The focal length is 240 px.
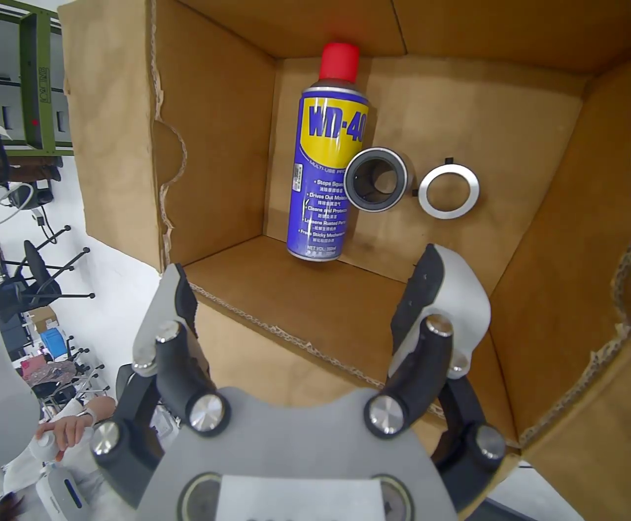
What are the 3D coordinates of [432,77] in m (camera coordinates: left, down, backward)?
(-0.117, -0.157, -0.200)

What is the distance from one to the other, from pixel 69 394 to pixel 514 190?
3.81 metres

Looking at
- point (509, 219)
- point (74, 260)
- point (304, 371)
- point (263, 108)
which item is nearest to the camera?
point (304, 371)

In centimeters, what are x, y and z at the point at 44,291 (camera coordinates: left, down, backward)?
(226.4, 36.6, -190.3)

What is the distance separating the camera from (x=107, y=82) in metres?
0.18

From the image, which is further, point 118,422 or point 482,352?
point 482,352

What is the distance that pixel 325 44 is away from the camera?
204 millimetres

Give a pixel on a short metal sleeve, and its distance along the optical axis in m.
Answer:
[377, 180], 0.236 m

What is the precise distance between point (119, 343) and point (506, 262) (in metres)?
2.95

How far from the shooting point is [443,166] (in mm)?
207

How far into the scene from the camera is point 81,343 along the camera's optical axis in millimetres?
2793

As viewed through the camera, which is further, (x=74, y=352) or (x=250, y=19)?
(x=74, y=352)

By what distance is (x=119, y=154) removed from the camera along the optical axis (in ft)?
0.64

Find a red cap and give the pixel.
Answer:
(340, 62)

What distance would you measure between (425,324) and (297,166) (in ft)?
0.62

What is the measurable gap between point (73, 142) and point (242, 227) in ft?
0.61

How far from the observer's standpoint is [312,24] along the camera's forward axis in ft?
0.58

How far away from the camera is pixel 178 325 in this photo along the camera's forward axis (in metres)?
0.08

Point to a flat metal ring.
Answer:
(447, 191)

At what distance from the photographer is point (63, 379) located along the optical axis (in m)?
2.35
